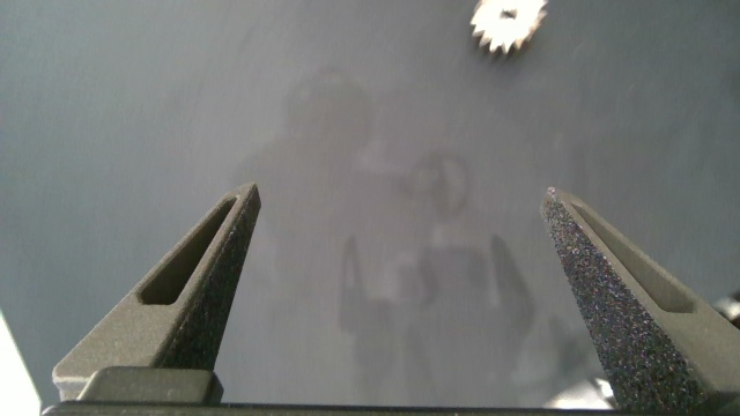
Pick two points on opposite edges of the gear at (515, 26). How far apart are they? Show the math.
True size ≈ 4.2 cm
Edges: (473, 26), (539, 26)
Apparent size = 539 − 473 = 66 px
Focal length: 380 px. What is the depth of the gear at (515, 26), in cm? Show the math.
Distance from the camera = focal length × true size / apparent size = 380 × 4.2 / 66 = 24.2 cm
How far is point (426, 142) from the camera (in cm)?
26.6
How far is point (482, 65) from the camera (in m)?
0.26
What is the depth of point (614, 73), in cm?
25.1
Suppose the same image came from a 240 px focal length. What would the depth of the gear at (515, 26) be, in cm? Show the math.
Distance from the camera = focal length × true size / apparent size = 240 × 4.2 / 66 = 15.3 cm
